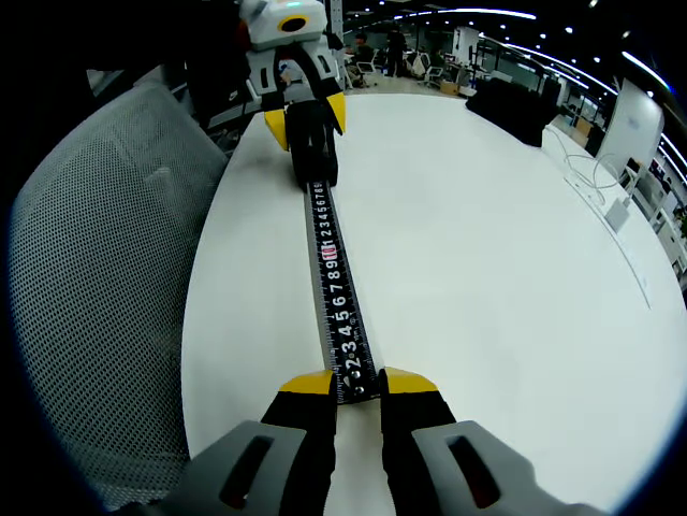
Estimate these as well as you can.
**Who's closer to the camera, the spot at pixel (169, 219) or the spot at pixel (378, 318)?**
The spot at pixel (378, 318).

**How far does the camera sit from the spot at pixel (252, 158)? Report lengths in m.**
0.290 m.

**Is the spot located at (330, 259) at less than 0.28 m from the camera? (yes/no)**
Yes.

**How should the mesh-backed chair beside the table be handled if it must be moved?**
Roll or slide it gently by its frame

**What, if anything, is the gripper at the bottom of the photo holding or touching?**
The gripper is holding the end of a black measuring tape with white markings.

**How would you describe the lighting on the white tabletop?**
Bright, somewhat overexposed

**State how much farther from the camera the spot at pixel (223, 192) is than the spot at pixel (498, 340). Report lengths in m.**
0.112 m.

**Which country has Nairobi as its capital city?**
Kenya

